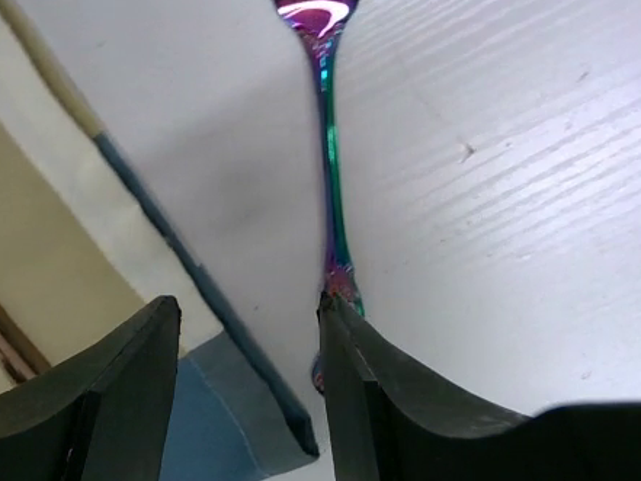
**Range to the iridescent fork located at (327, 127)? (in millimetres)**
around 173 mm

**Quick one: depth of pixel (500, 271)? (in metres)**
around 0.20 m

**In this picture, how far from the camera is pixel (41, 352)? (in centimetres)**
around 21 cm

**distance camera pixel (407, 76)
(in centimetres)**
around 17 cm

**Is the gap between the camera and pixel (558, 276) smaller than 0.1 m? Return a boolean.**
false

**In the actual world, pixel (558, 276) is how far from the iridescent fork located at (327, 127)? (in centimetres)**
around 9 cm

